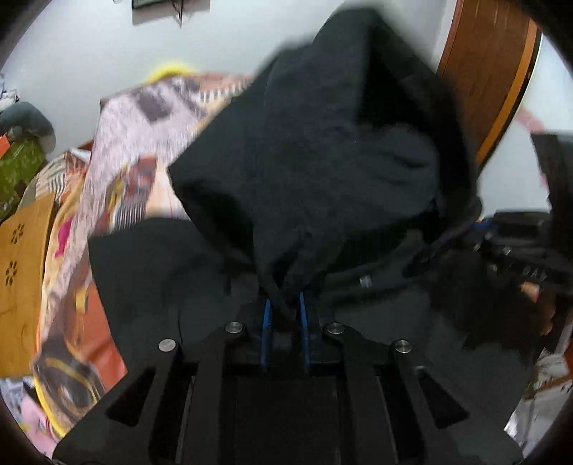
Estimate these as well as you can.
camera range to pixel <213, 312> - 17.4 centimeters.
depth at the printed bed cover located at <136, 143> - 31.5 centimeters.
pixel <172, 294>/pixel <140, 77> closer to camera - Pixel <172, 294>.
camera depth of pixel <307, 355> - 6.5 centimeters.
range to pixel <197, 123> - 40.2 centimeters.
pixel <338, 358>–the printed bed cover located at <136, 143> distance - 44.1 centimeters.
